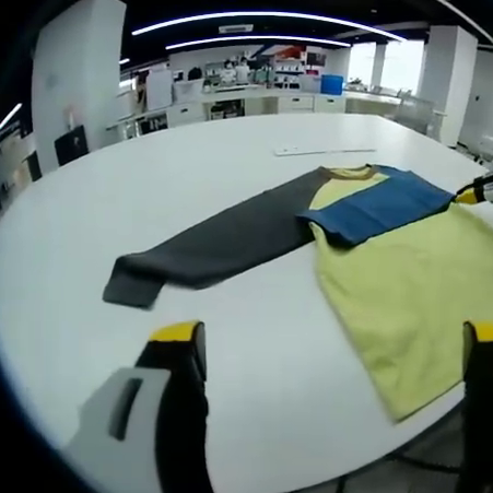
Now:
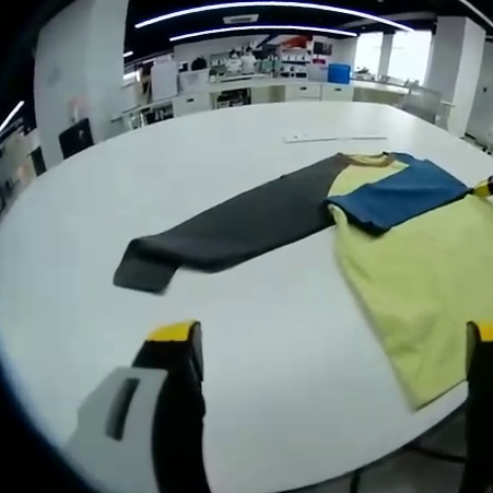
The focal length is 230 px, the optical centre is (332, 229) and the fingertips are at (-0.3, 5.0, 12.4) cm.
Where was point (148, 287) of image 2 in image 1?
[136, 303]
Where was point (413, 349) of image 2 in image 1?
[392, 363]
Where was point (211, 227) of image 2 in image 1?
[196, 244]
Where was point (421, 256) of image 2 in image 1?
[400, 269]
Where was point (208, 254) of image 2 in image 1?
[193, 270]
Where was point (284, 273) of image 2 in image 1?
[265, 289]
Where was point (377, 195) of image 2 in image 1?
[354, 208]
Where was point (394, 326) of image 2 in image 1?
[372, 340]
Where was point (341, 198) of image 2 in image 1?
[316, 212]
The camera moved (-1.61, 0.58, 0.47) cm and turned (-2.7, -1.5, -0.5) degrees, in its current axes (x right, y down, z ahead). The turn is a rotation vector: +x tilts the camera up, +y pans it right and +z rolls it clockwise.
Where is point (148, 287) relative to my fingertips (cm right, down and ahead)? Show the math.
In image 1: (136, 303)
Lens distortion: too large to triangulate
Estimated depth ≈ 19.5 cm
Right of the camera ≈ -21.2 cm
Down from the camera ≈ 6.7 cm
From the fingertips = (right, down, depth) − fingertips = (-21.2, 6.7, 19.5) − (-0.3, 5.0, 12.4) = (-20.9, 1.7, 7.1) cm
Between the fingers? no
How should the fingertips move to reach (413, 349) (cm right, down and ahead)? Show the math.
In image 1: (392, 363)
Lens distortion: too large to triangulate
Estimated depth ≈ 17.6 cm
Right of the camera ≈ 7.3 cm
Down from the camera ≈ 10.7 cm
From the fingertips = (right, down, depth) − fingertips = (7.3, 10.7, 17.6) − (-0.3, 5.0, 12.4) = (7.6, 5.7, 5.2) cm
Between the fingers? no
